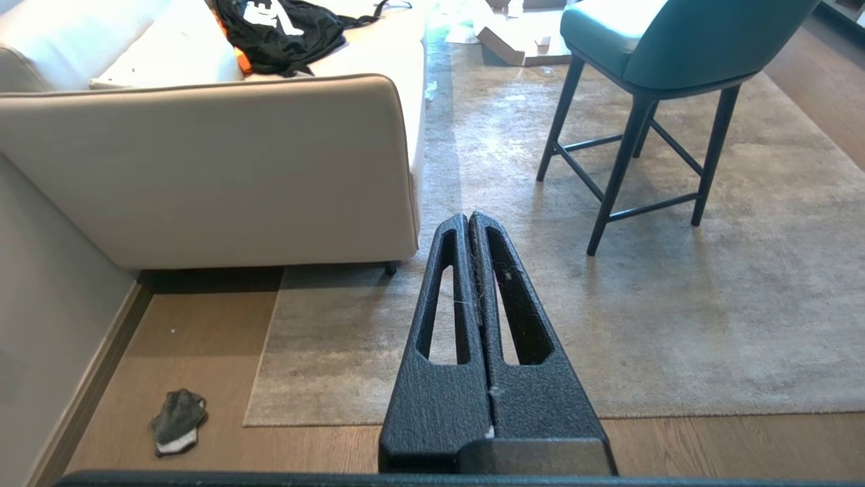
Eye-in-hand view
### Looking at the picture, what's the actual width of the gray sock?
It measures about 11.3 cm.

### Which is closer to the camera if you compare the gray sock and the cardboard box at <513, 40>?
That would be the gray sock.

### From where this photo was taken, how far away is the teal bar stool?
That's 90.7 cm.

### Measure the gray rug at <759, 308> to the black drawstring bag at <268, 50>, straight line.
roughly 160.3 cm

